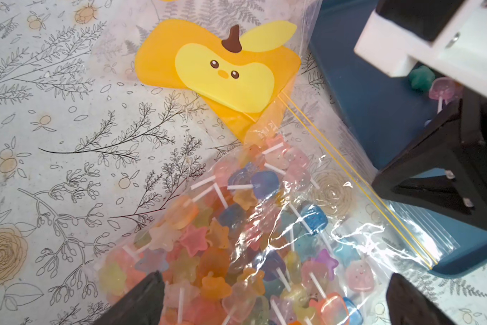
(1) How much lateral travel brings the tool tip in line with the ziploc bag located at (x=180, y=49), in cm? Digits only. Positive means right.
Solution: -7.8
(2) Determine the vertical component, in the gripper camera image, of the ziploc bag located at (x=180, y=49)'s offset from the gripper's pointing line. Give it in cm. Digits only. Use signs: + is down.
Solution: -6.6
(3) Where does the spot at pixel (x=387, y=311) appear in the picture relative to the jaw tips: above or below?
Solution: below
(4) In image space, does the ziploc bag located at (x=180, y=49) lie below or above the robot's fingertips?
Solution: above
